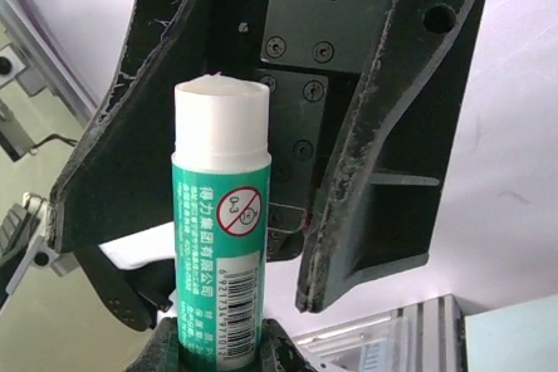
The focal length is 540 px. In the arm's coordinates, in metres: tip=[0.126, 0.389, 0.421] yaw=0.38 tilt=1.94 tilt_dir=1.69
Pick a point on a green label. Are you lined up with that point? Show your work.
Green label: at (221, 200)
Going straight down, the gripper lands at: (222, 328)
Error right in the image: about 0.027 m
Error up in the image: about -0.032 m (measured parallel to the ground, though from here the point appears above the landing spot)
Image right, in the arm's axes = (cos(yaw), sin(yaw)) = (cos(0.38), sin(0.38)) = (0.929, 0.371)
Image up, in the arm's axes = (-sin(yaw), cos(yaw)) = (-0.371, 0.929)
Move = error right * image right + error up * image up = 0.027 * (0.929, 0.371) + (-0.032) * (-0.371, 0.929) = (0.037, -0.020) m
Target = tip + move = (0.126, 0.389) + (0.037, -0.020) = (0.163, 0.369) m
Distance to move = sqrt(0.037^2 + (-0.020)^2) = 0.042 m
Lined up (within 0.02 m)? 0.042 >= 0.02, so no
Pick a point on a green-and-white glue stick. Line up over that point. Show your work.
Green-and-white glue stick: at (221, 160)
Going straight down, the gripper lands at: (222, 328)
Error right in the image: about 0.030 m
Error up in the image: about -0.032 m (measured parallel to the ground, though from here the point appears above the landing spot)
Image right, in the arm's axes = (cos(yaw), sin(yaw)) = (cos(0.38), sin(0.38)) = (0.929, 0.371)
Image up, in the arm's axes = (-sin(yaw), cos(yaw)) = (-0.371, 0.929)
Move = error right * image right + error up * image up = 0.030 * (0.929, 0.371) + (-0.032) * (-0.371, 0.929) = (0.040, -0.019) m
Target = tip + move = (0.126, 0.389) + (0.040, -0.019) = (0.166, 0.370) m
Distance to move = sqrt(0.040^2 + (-0.019)^2) = 0.044 m
Lined up to begin with (within 0.02 m)? 0.044 >= 0.02, so no
